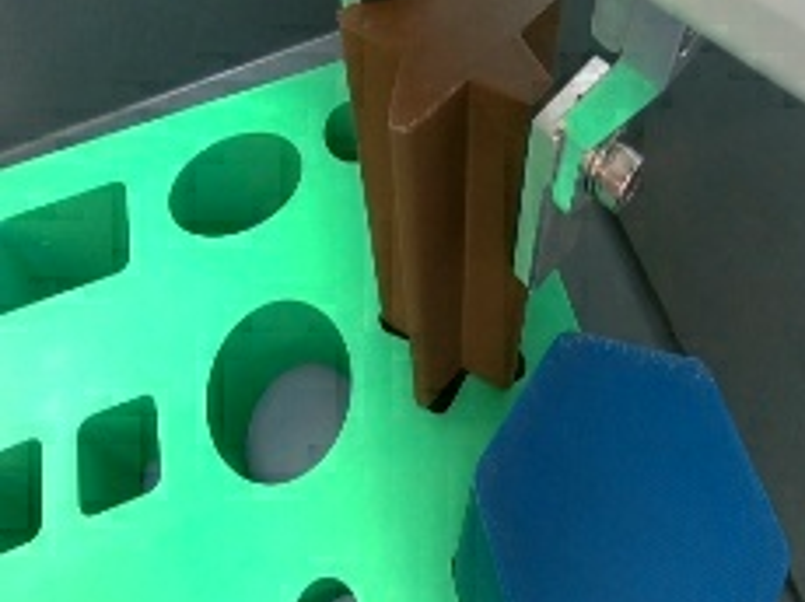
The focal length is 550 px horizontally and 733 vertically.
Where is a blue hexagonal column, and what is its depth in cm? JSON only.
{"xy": [621, 558], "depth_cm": 8.4}
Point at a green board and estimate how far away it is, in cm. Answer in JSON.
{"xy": [127, 278], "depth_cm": 21.5}
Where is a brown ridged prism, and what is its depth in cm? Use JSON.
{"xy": [446, 78], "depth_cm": 11.4}
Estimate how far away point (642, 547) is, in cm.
8.4
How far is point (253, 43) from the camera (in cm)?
32.0
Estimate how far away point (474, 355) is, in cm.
17.6
